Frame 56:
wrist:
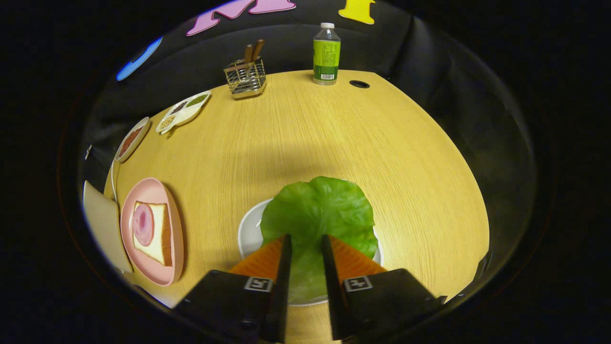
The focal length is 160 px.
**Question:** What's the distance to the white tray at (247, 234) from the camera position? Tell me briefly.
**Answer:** 16.5 cm.

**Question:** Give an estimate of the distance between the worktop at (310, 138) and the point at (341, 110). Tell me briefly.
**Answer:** Best guess: 10.9 cm.

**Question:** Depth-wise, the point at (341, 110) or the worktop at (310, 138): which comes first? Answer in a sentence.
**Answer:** That's the worktop at (310, 138).

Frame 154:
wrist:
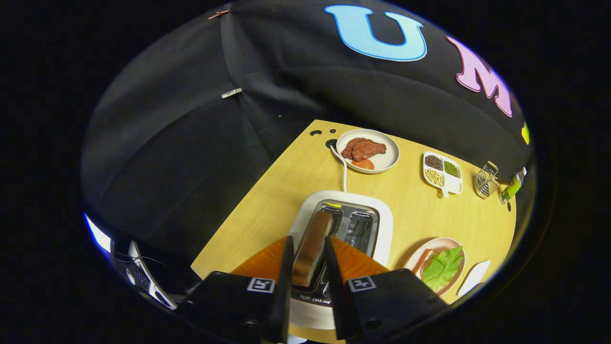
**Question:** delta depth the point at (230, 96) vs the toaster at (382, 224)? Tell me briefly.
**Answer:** About 36.4 cm further away.

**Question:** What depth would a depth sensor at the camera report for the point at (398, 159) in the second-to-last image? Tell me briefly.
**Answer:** Looks like 22.2 cm.

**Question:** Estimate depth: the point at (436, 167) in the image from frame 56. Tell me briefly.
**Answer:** Close to 21.5 cm.

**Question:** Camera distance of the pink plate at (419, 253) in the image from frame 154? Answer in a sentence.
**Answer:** That's 23.8 cm.

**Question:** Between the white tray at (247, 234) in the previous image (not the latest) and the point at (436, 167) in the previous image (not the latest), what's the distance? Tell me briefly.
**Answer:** Estimated: 32.2 cm.

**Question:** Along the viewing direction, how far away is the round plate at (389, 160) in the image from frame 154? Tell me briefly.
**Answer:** About 43.6 cm from the camera.

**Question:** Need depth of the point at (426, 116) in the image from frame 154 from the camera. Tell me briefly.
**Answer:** Maybe 41.1 cm.

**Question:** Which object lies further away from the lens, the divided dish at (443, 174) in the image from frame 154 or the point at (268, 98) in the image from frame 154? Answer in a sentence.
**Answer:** The point at (268, 98) in the image from frame 154 lies farther out.

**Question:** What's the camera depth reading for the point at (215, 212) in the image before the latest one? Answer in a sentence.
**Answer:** I'd say 18.2 cm.

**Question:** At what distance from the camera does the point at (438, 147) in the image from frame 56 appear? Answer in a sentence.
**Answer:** It's about 23.9 cm away.

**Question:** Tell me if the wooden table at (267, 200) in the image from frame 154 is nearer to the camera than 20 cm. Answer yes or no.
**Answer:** No.

